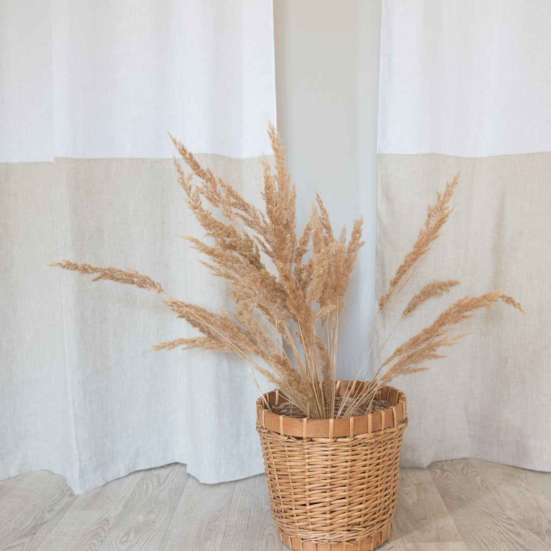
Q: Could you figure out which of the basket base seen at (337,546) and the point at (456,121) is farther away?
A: The point at (456,121) is further.
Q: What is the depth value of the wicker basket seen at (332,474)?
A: About 126.8 centimetres from the camera.
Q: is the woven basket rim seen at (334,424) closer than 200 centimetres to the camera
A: yes
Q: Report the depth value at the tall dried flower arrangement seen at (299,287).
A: The camera is 126.4 centimetres from the tall dried flower arrangement seen at (299,287).
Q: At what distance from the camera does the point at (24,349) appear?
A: The depth is 160.6 centimetres.
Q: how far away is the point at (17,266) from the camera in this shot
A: Close to 158.7 centimetres.
